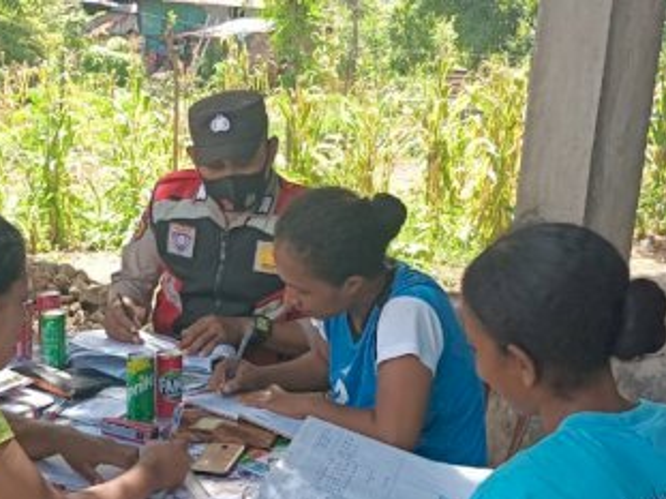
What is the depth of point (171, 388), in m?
2.643
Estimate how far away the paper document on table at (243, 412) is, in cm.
270.9
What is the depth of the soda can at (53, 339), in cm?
312.5
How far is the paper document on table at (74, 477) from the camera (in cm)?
237.3
